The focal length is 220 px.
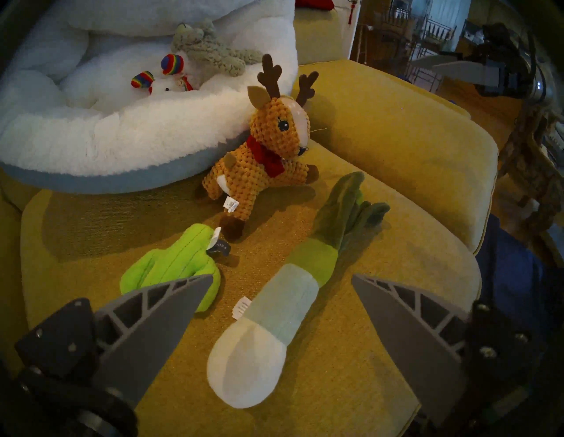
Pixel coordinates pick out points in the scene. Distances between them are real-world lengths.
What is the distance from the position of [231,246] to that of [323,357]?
0.15 meters

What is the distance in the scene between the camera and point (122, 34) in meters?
0.25

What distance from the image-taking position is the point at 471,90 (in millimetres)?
2689

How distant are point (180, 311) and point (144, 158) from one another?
182mm

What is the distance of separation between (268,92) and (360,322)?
24.9cm

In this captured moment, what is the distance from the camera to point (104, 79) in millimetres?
285

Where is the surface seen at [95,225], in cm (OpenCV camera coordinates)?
(-25.2, 0.8, 25.5)

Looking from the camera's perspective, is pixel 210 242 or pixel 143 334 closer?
pixel 143 334

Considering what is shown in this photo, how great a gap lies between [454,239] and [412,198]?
4.60 inches

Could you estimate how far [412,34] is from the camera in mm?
2136

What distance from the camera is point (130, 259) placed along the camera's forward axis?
23.1 cm

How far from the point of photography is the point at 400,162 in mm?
395

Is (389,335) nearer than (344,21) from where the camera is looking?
Yes

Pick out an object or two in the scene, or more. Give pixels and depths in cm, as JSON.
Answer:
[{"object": "cactus", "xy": [171, 265], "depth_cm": 18.9}]

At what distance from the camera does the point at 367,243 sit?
0.828ft

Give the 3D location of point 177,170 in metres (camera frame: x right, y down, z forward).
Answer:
(-0.117, -0.055, 0.234)

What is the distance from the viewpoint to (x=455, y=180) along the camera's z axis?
1.231 ft

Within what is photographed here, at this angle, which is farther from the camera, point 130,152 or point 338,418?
point 130,152
